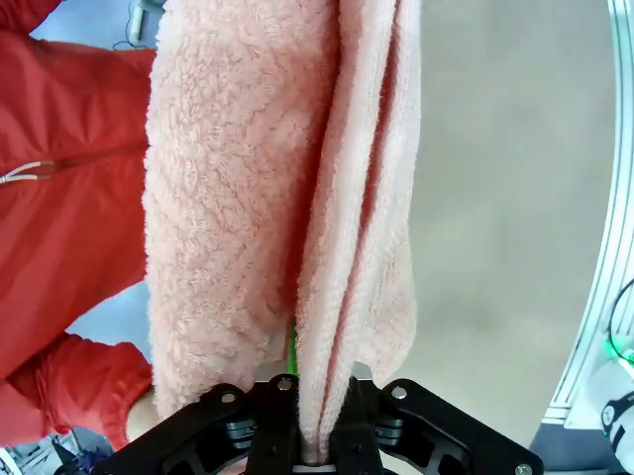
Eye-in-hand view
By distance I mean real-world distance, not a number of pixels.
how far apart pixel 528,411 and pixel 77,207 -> 72.0 cm
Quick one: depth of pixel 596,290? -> 53.4 cm
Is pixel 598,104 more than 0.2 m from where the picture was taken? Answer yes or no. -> yes
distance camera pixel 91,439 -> 247.3 cm
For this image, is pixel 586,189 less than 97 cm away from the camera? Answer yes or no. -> yes
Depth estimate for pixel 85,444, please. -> 254.6 cm
